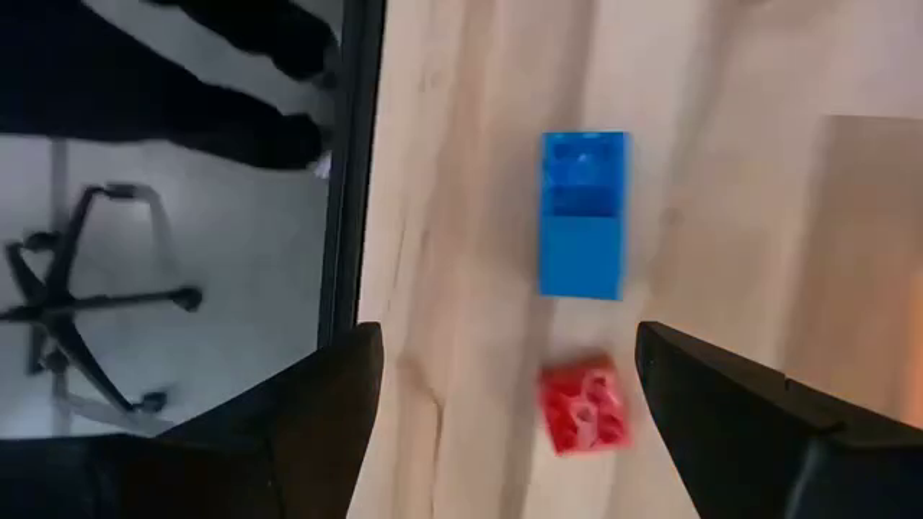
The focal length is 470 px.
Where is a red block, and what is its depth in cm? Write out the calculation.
Location: (581, 401)
Edges: (573, 365), (592, 449)
Size in the image = √((592 − 573)² + (449 − 365)²) = 86 px
Physical size ≈ 3.5 cm
Depth = focal length × physical size / size in the image = 470 × 3.5 / 86 = 19.1 cm
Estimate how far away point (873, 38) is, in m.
0.163
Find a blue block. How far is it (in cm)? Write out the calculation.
Location: (584, 157)
Edges: (579, 296), (586, 133)
Size in the image = √((586 − 579)² + (296 − 133)²) = 163 px
Physical size ≈ 6.2 cm
Depth = focal length × physical size / size in the image = 470 × 6.2 / 163 = 17.9 cm
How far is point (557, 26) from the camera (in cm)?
19.3
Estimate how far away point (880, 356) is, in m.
0.172
